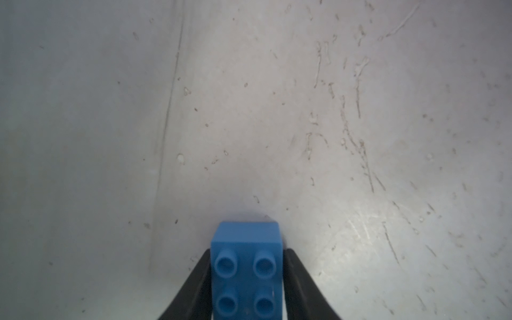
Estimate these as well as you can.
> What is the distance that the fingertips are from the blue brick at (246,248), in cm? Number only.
2.2
